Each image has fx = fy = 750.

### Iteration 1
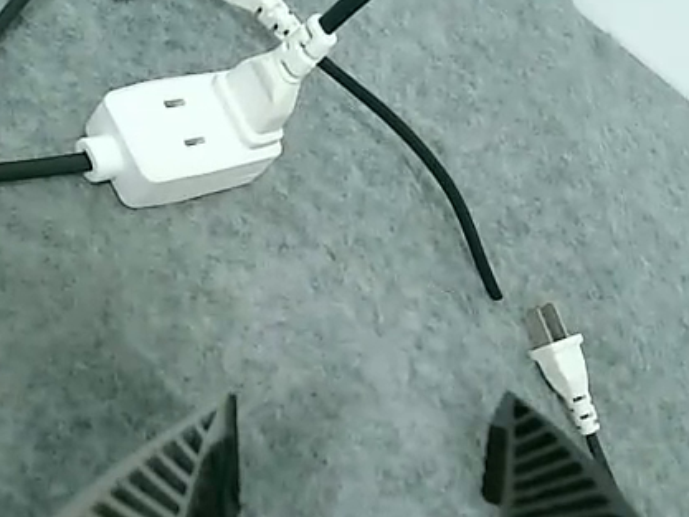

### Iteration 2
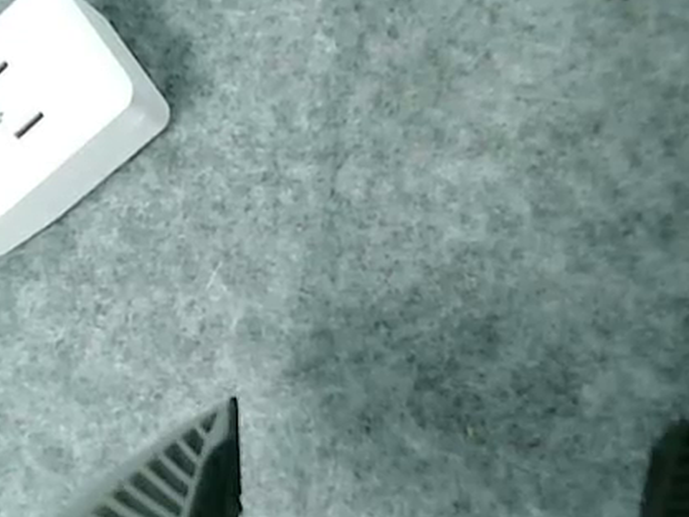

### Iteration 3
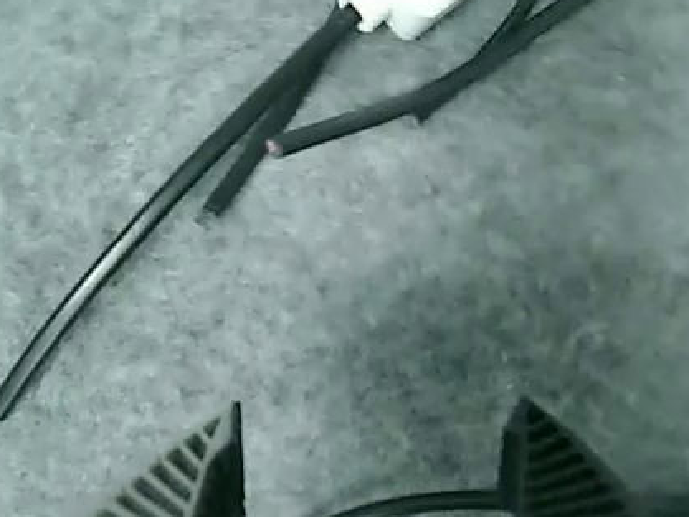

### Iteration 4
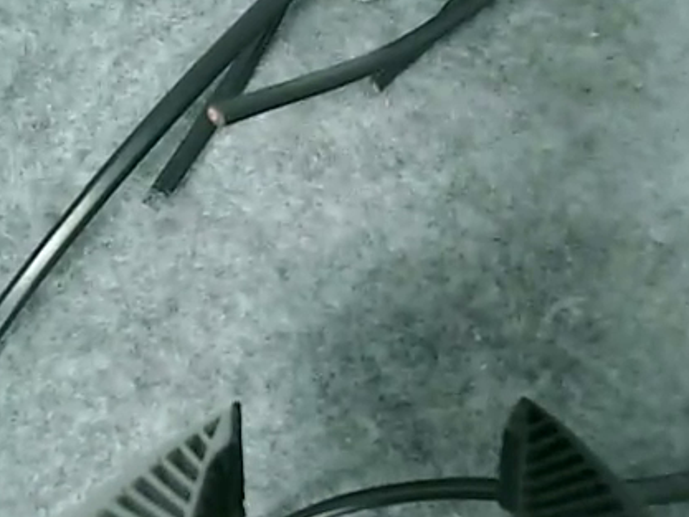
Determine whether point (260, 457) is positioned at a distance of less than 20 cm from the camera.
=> yes
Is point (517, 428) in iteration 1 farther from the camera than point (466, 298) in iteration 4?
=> no
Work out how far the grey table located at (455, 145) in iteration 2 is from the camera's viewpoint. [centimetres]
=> 12 cm
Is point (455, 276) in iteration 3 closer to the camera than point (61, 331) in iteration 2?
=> no
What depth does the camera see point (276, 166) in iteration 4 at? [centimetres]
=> 14 cm
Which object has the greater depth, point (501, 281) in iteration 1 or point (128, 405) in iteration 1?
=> point (501, 281) in iteration 1
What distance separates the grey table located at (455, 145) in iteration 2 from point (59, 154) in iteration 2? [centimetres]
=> 6 cm
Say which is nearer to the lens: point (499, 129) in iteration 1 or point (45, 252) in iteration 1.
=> point (45, 252) in iteration 1
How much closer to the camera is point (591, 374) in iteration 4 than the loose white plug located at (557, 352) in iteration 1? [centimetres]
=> 10 cm
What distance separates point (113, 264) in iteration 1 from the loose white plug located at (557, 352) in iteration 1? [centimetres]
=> 14 cm
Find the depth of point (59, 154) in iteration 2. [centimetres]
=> 11 cm
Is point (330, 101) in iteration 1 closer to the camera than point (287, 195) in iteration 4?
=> no
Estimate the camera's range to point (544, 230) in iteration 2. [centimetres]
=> 12 cm
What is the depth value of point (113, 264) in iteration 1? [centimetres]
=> 16 cm
